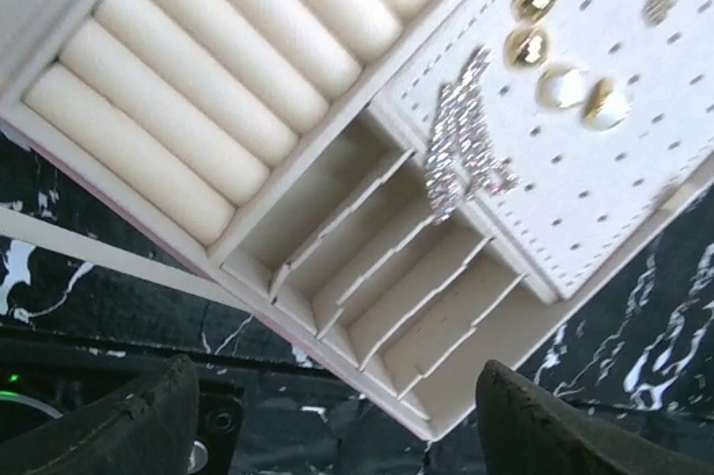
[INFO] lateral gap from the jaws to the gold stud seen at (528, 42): Right by 0.053 m
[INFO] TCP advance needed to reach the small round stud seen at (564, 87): 0.071 m
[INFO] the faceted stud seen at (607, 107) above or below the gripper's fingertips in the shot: Above
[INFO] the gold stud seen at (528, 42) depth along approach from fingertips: 0.075 m
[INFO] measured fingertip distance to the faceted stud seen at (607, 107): 0.112 m
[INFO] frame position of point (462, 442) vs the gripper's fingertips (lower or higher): Lower
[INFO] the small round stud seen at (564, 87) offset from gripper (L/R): Right by 0.065 m
